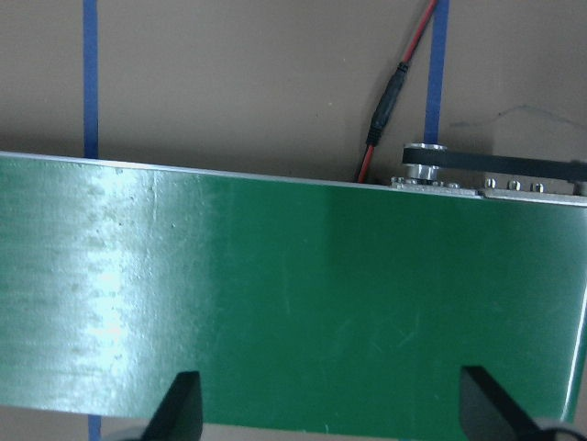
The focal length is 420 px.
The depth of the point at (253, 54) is 294 mm.
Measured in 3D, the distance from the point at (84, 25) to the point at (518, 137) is 314 mm.
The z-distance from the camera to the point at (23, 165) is 238 mm.
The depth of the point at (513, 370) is 254 mm.
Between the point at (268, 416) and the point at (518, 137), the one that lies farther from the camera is the point at (518, 137).
